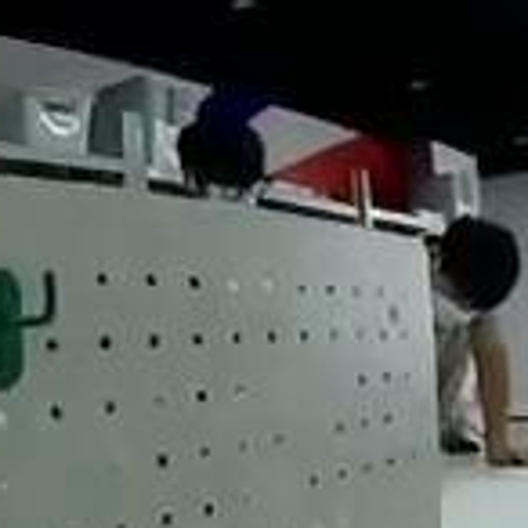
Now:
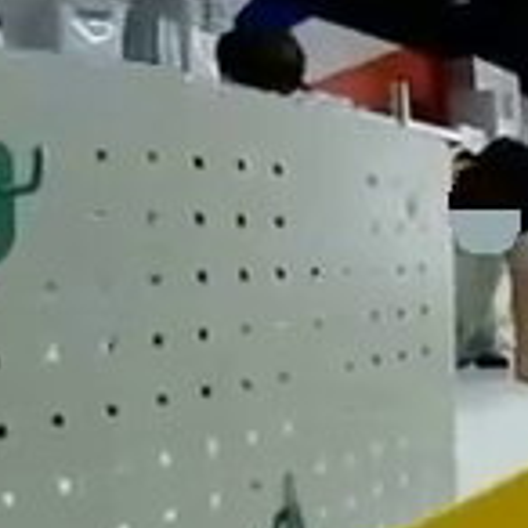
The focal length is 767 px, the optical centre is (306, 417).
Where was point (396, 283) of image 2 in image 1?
[382, 391]
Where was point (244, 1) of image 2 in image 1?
[205, 93]
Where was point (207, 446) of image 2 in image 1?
out of view
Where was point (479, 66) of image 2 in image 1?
[436, 150]
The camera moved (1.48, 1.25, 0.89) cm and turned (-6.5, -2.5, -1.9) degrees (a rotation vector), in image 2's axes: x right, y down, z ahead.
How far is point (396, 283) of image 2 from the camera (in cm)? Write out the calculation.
In image 1: (382, 391)
Lens distortion: small
Corrected for the turn = (382, 391) rotated by (6.5, 2.5, 1.9) degrees = (419, 306)
Shift in x = 419 - 396 = 23 px
Pixels from centre = 419 - 306 = 113 px
Depth = (focal length * move right - pixels from centre * move ahead) / shift = (767 * 1.48 - 113 * 0.89) / 23 = (1135.16 - 100.57) / 23 = 1034.59 / 23 = 45.0 cm
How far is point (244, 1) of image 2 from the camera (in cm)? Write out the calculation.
In image 1: (205, 93)
Lens distortion: too large to triangulate
Depth ≈ 336.6 cm
